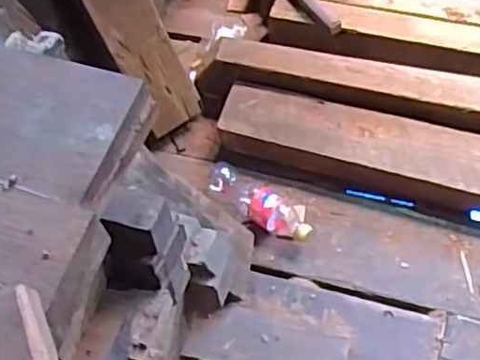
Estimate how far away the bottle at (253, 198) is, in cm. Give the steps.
Opposite edges: (209, 178), (310, 233)
Physical size: about 20.1 cm
Apparent size = sqrt((310 - 209)^2 + (233 - 178)^2) = 115 px
Focal length: about 670 px
Distance from the camera = focal length * physical size / apparent size = 670 * 20.1 / 115 = 117.1 cm
